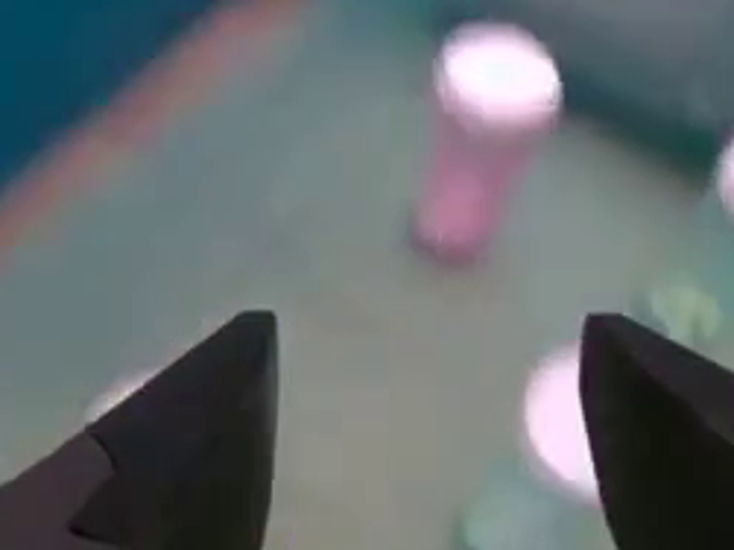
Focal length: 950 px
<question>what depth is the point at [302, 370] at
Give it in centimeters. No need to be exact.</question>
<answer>roughly 24 cm</answer>
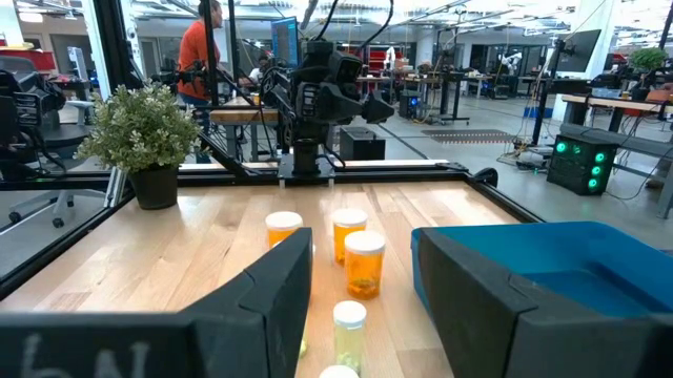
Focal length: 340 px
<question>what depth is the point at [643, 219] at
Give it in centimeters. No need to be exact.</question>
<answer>roughly 221 cm</answer>
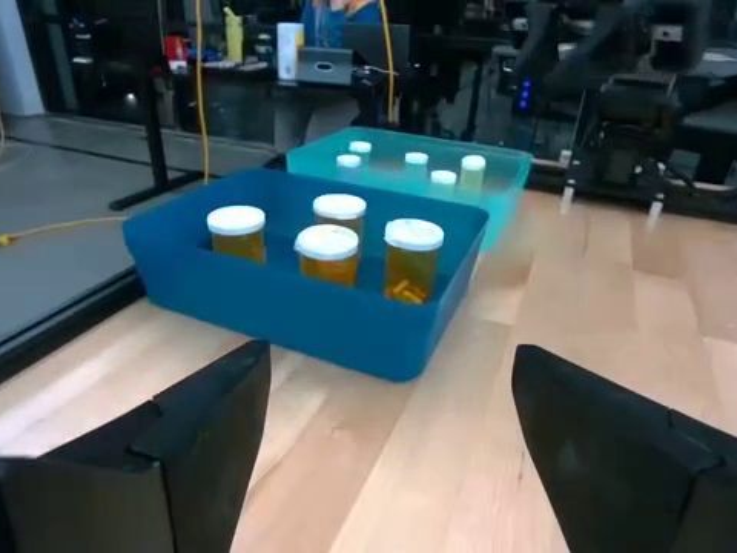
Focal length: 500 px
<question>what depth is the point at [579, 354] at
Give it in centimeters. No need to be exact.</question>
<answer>roughly 38 cm</answer>
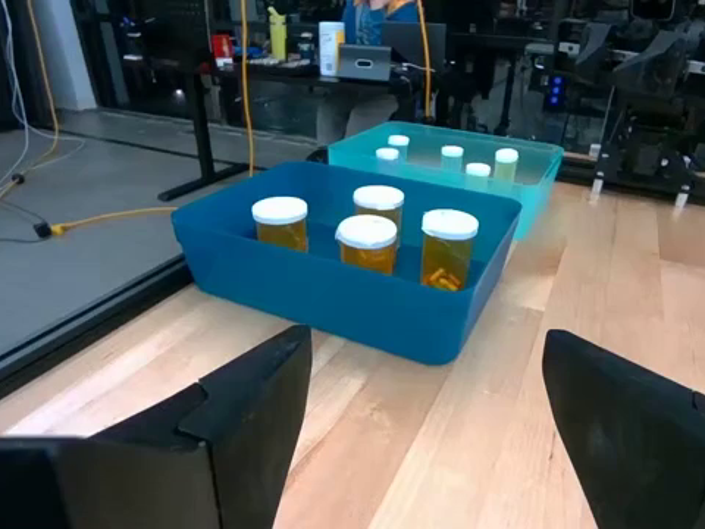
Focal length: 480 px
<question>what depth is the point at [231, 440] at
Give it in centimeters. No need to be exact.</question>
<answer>roughly 7 cm</answer>
